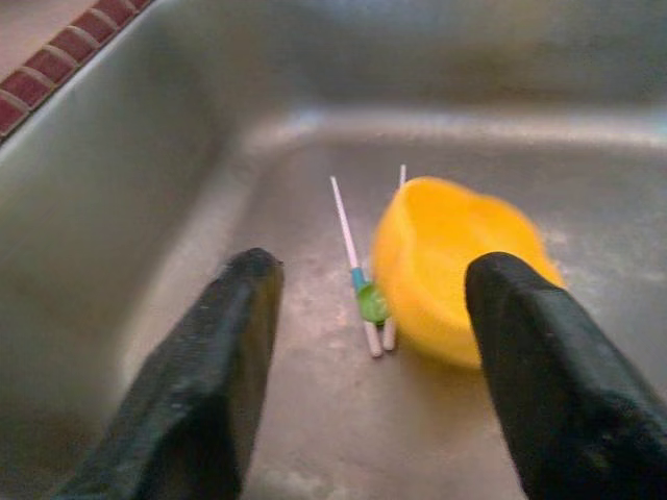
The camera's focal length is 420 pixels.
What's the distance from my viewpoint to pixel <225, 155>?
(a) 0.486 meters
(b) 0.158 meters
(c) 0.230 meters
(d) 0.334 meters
(d)
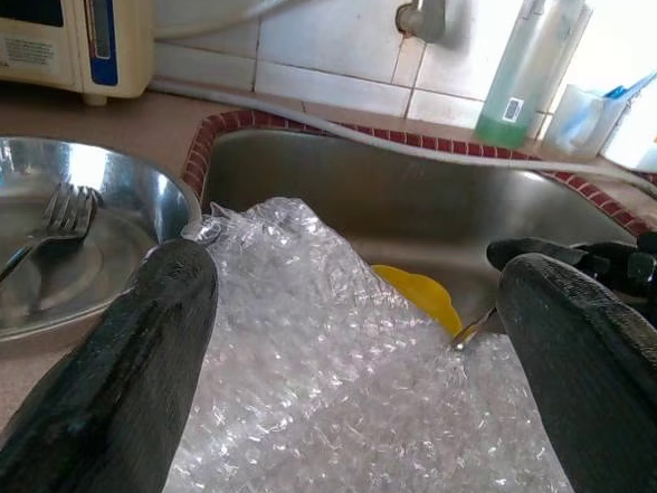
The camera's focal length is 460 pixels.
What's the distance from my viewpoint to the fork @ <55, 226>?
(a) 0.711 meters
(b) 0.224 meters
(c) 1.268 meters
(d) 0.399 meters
(b)
